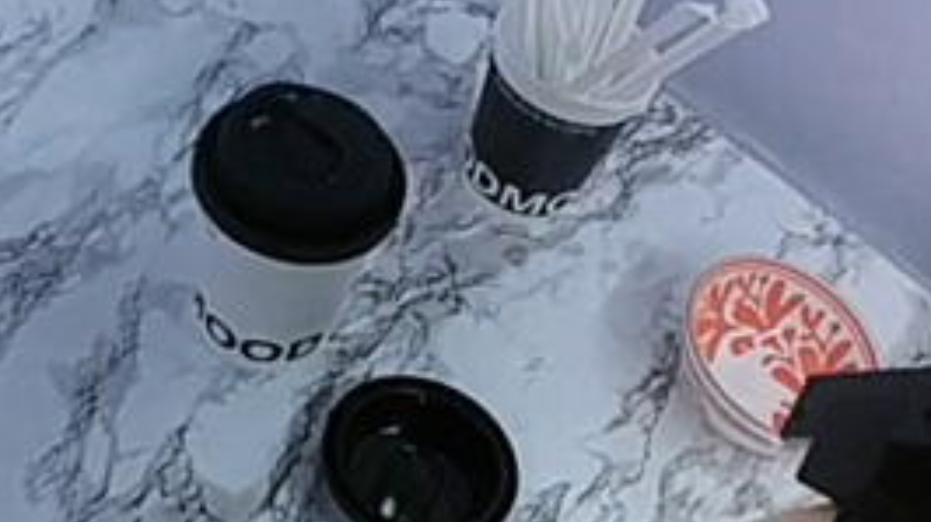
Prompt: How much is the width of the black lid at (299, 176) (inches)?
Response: 3.3 inches

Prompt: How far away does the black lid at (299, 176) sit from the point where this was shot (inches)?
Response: 18.2 inches

